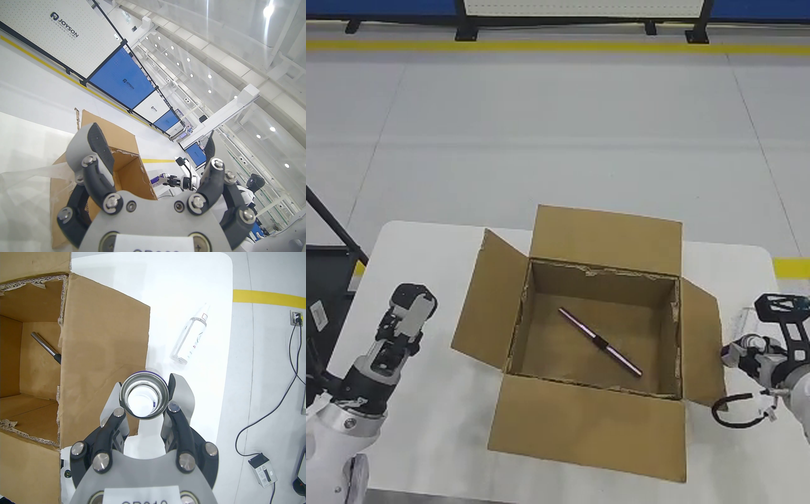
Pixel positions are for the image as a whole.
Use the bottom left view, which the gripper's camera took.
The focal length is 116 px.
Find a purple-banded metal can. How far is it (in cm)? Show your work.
Position in the image: (134, 386)
Edges: (119, 395), (168, 395)
Apparent size = 168 - 119 = 49 px
Real size ≈ 4.2 cm
Distance from the camera = focal length × real size / apparent size = 116 × 4.2 / 49 = 9.9 cm
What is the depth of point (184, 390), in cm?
9.6
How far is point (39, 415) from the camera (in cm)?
23.8
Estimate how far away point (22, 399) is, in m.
0.296
